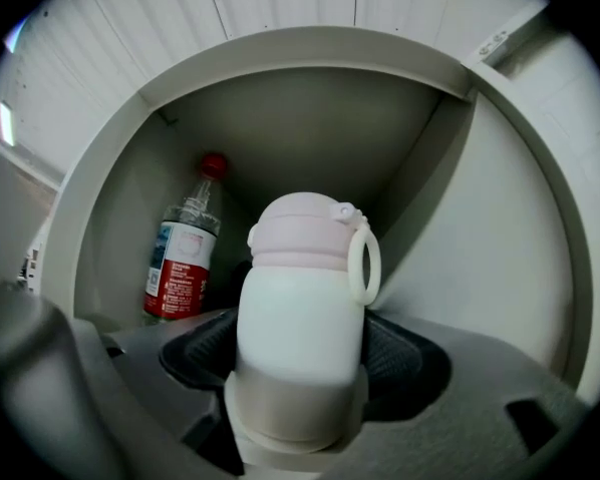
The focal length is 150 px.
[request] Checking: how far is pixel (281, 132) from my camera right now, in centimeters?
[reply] roughly 13.0 centimeters
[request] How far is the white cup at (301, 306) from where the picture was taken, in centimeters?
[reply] roughly 5.7 centimeters
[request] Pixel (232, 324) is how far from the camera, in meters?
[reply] roughly 0.070 meters
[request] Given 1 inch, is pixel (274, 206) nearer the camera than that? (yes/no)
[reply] no
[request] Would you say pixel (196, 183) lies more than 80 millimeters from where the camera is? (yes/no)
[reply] yes
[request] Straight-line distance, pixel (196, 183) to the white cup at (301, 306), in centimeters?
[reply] roughly 18.5 centimeters
